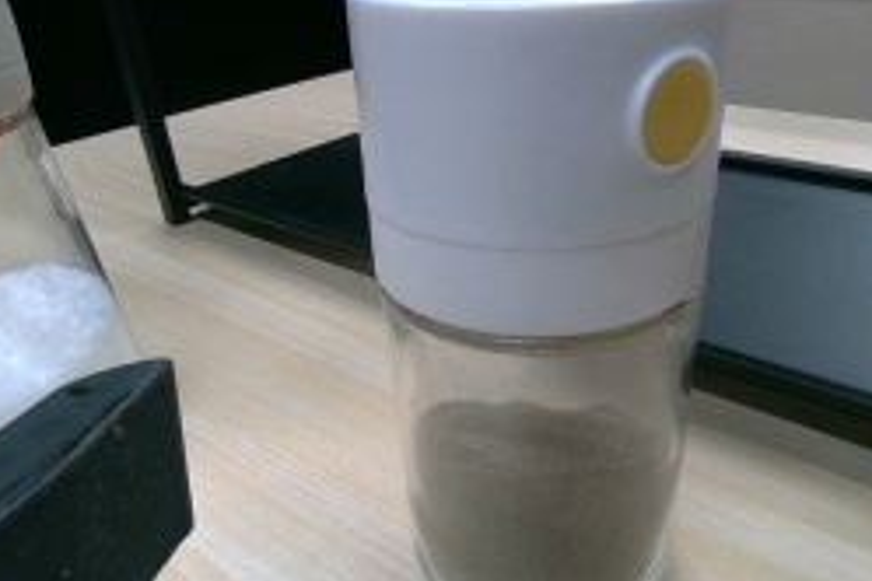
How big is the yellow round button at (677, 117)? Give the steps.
Physical span ≈ 1.4 cm
Opposite edges: (677, 61), (677, 162)
Span in the image = 162 - 61 = 101 px
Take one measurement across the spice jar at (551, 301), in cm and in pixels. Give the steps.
Physical span ≈ 5.3 cm
Opposite edges: (386, 301), (695, 301)
Span in the image = 695 - 386 = 309 px
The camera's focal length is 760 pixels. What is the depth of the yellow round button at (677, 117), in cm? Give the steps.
Depth = focal length * physical span / span in the image = 760 * 1.4 / 101 = 10.5 cm
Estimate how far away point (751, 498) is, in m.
0.205
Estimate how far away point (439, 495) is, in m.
0.157
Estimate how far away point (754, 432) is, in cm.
23.1
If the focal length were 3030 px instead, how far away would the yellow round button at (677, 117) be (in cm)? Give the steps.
Depth = focal length * physical span / span in the image = 3030 * 1.4 / 101 = 42.0 cm
